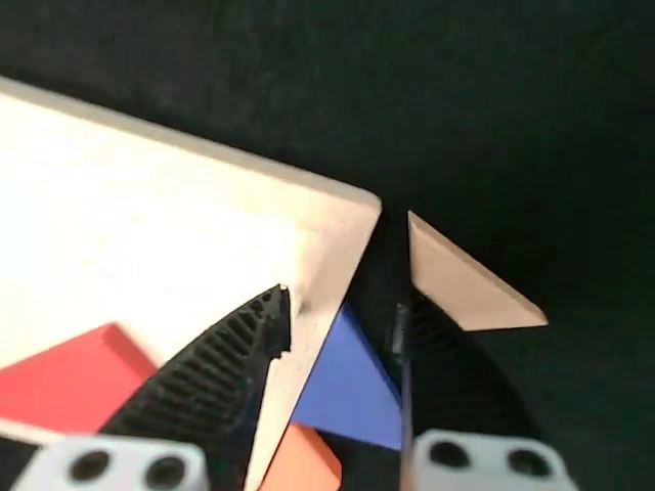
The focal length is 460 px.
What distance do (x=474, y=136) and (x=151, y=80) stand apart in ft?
0.25

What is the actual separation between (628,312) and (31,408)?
192 millimetres

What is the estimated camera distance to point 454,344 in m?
0.10

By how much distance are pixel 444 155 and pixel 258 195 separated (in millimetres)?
47

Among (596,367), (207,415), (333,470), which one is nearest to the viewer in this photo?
(207,415)

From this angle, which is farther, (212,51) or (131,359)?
(131,359)

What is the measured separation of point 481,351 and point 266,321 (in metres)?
0.05

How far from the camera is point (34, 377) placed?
0.497ft

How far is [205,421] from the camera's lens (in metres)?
0.08

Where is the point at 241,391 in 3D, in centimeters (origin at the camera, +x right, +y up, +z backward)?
(-1.6, -3.0, -9.2)

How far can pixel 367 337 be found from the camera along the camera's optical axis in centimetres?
14.2

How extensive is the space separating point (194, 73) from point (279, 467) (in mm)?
139

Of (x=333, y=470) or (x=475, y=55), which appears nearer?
(x=475, y=55)

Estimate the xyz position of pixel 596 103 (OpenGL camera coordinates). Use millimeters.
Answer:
(62, 31, -106)

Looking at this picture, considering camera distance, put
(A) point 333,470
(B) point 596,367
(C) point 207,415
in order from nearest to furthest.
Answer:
(C) point 207,415 < (B) point 596,367 < (A) point 333,470

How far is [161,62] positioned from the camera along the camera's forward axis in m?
0.11

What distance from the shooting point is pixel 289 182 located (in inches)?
4.43

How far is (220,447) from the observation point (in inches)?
3.11

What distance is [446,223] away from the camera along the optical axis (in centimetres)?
12.2

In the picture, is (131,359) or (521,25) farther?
(131,359)

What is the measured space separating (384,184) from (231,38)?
0.05m

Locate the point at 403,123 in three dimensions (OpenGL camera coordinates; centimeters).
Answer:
(1.9, 2.7, -11.0)

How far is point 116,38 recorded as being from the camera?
0.10 metres
